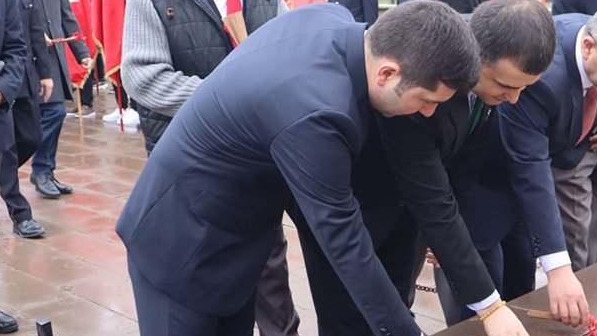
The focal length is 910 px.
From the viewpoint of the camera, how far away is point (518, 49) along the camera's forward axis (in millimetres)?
2417

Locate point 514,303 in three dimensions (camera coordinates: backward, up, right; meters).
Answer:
(-3.13, -0.47, 0.75)

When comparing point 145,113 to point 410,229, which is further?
point 145,113

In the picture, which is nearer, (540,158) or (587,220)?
(540,158)

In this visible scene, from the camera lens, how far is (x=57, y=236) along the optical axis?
19.2ft

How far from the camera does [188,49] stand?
3594 millimetres

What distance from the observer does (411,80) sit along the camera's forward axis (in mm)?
2111

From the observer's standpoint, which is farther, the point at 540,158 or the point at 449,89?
the point at 540,158

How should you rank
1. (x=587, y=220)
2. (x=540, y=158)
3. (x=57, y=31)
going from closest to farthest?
(x=540, y=158)
(x=587, y=220)
(x=57, y=31)

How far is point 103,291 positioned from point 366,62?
2.94 m

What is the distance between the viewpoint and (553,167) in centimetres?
347

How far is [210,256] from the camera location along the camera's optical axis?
2.49m

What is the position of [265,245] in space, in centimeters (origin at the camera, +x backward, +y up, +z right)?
(-261, -22, -9)

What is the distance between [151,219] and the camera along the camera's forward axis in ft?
8.23

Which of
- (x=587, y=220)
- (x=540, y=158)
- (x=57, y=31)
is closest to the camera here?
(x=540, y=158)

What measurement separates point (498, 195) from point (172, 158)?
1289 mm

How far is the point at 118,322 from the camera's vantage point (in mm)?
4292

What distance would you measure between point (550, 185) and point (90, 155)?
20.5 feet

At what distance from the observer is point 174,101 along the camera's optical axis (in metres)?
3.45

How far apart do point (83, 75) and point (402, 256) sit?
5.79 metres

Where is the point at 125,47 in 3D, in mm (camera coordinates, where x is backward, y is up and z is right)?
(-3605, 465, -666)

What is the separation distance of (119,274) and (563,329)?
284 cm

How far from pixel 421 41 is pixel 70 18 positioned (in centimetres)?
574
